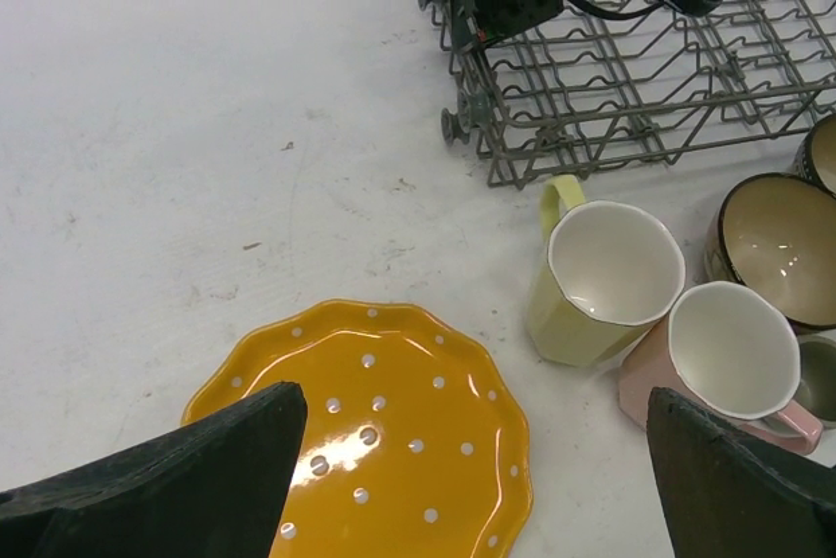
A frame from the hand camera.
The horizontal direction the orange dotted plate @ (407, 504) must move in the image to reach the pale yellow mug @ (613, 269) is right.
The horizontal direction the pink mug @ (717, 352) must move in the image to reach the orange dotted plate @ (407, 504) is left.
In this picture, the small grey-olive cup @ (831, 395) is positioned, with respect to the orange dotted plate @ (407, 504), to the right.
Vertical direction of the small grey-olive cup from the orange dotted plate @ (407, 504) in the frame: up
